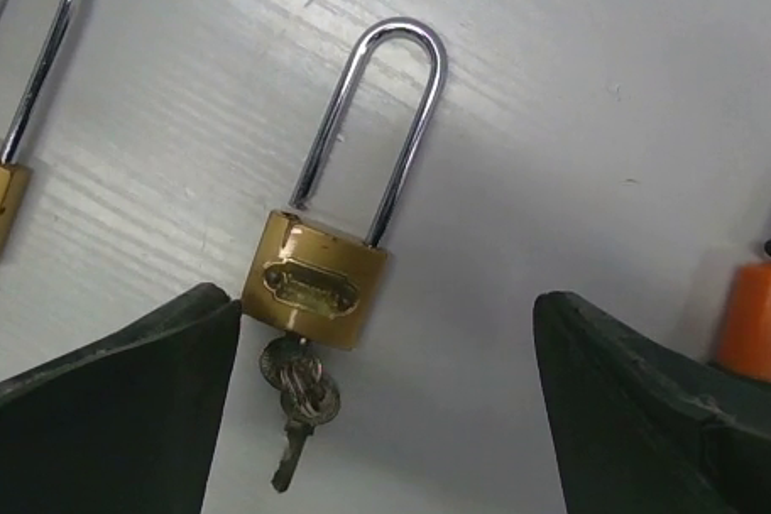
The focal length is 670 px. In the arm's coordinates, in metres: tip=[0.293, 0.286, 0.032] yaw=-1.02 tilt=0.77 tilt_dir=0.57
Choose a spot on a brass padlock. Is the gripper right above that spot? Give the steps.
Brass padlock: pixel (315, 276)
Where the gripper would land: (385, 293)
Gap right in the picture ≈ -0.017 m
Gap up in the picture ≈ 0.005 m
Picture right, in the arm's axes = (cos(yaw), sin(yaw)) = (cos(-1.02), sin(-1.02)) = (0.523, -0.852)
Picture up, in the arm's axes = (-sin(yaw), cos(yaw)) = (0.852, 0.523)
Move = gap right × picture right + gap up × picture up = -0.017 × (0.523, -0.852) + 0.005 × (0.852, 0.523) = (-0.005, 0.017) m
New position = tip + move = (0.293, 0.286) + (-0.005, 0.017) = (0.288, 0.303) m
Distance to move = √((-0.005)² + 0.017²) = 0.018 m
Lined up (within 0.02 m)? 0.018 < 0.02, so yes
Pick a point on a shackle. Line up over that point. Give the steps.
Shackle: pixel (393, 27)
Where the gripper would land: (385, 293)
Gap right in the picture ≈ 0.002 m
Gap up in the picture ≈ 0.064 m
Picture right, in the arm's axes = (cos(yaw), sin(yaw)) = (cos(-1.02), sin(-1.02)) = (0.523, -0.852)
Picture up, in the arm's axes = (-sin(yaw), cos(yaw)) = (0.852, 0.523)
Move = gap right × picture right + gap up × picture up = 0.002 × (0.523, -0.852) + 0.064 × (0.852, 0.523) = (0.056, 0.032) m
New position = tip + move = (0.293, 0.286) + (0.056, 0.032) = (0.349, 0.318) m
Distance to move = √(0.056² + 0.032²) = 0.064 m
Lined up before the move (within 0.02 m)? 0.064 ≥ 0.02, so no
